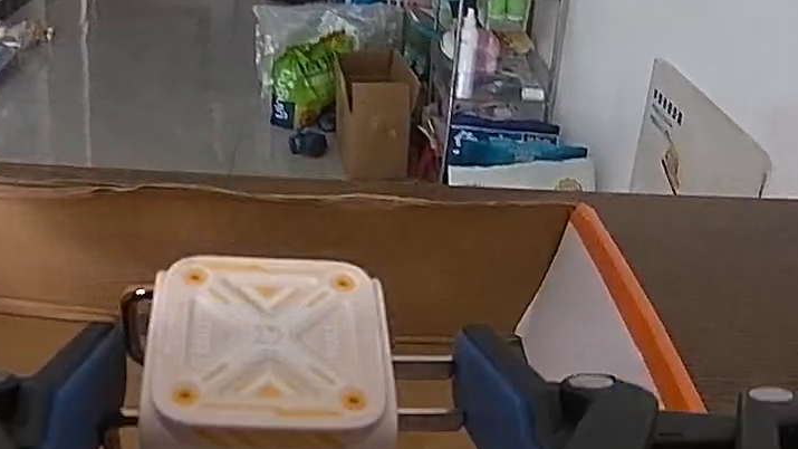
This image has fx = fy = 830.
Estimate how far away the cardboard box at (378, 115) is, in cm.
218.7
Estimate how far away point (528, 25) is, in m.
1.937
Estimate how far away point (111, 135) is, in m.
2.551
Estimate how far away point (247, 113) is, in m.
2.730
